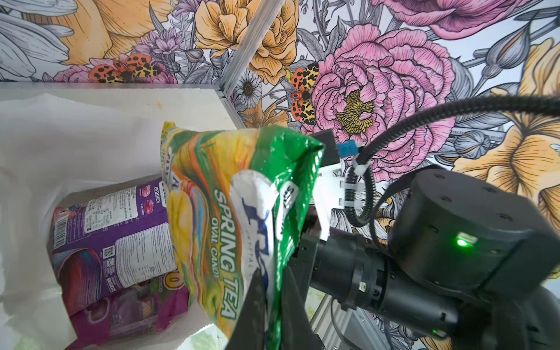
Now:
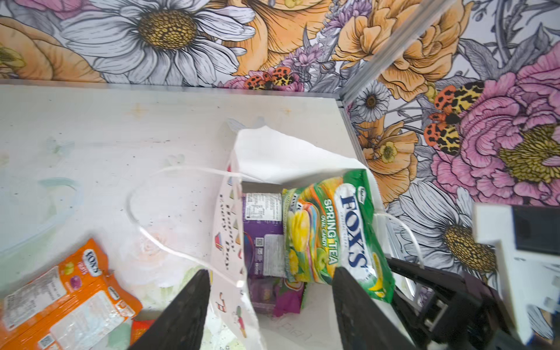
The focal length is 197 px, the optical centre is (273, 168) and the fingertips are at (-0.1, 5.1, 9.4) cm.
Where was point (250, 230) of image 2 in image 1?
[92, 244]
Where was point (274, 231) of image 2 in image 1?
[129, 231]
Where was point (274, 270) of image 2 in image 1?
[136, 276]
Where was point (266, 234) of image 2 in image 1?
[118, 240]
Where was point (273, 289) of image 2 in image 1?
[154, 299]
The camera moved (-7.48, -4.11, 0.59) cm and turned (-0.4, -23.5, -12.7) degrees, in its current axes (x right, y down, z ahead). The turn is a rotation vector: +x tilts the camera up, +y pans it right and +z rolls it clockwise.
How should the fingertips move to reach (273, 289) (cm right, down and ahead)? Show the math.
Match in image 1: (154, 299)
Lens distortion: small
Without the rotation = (154, 299) rotated by (0.4, 23.5, 12.7) degrees = (226, 260)
Disparity in x = 226 − 273 = -47 px
Pixels from centre = 226 − 273 = -47 px
Depth = (focal length × move right − pixels from centre × move ahead) ÷ disparity = (197 × (-7.48) − (-47) × 0.59) ÷ (-47) = (-1473.56 − (-27.73)) ÷ (-47) = -1445.83 ÷ (-47) = 30.8 cm
Right of the camera ≈ 0.1 cm
Down from the camera ≈ 17.8 cm
Offset = (right, down, depth) − fingertips = (0.1, 17.8, 30.8) − (-0.1, 5.1, 9.4) = (0.2, 12.7, 21.4) cm
Would the fingertips close on that exact spot? no
